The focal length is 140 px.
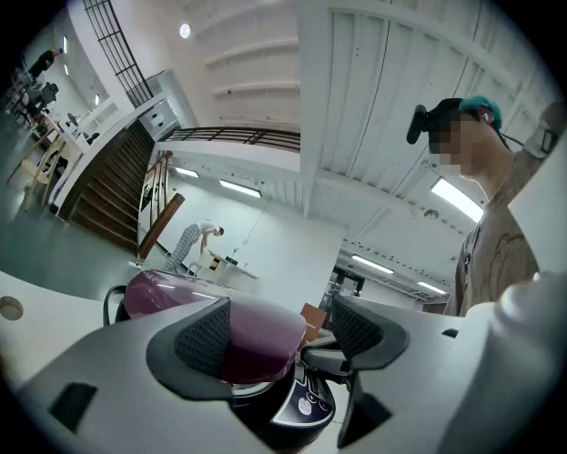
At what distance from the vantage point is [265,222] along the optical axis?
315.3 cm

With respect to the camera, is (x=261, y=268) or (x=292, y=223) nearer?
(x=261, y=268)

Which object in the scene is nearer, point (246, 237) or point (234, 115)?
point (246, 237)

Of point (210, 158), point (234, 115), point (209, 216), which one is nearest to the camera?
point (210, 158)

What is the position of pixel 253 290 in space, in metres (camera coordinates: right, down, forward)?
(-0.583, 1.243, 2.499)

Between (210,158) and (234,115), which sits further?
(234,115)

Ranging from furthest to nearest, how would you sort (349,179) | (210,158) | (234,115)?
1. (234,115)
2. (210,158)
3. (349,179)

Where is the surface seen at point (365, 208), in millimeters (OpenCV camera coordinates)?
(1490, -337, 2297)

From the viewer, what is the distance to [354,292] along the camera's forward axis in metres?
4.712

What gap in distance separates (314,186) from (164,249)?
13.203 feet

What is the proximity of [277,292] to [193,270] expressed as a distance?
170.9 centimetres

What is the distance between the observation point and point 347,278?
4966 millimetres

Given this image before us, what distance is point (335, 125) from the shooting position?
1.379 meters

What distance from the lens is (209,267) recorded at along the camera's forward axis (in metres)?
2.198

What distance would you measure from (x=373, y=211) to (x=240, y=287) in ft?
9.394

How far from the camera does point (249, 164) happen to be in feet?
7.547

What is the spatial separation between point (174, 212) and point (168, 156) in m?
2.289

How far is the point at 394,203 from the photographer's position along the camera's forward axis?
1710 millimetres

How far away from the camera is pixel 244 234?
9.991 ft

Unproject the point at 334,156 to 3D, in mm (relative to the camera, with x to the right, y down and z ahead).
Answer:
(712, -995, 1751)

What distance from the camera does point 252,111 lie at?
481.3cm

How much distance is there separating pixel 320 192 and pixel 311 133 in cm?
125.0

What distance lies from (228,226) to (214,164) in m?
1.598
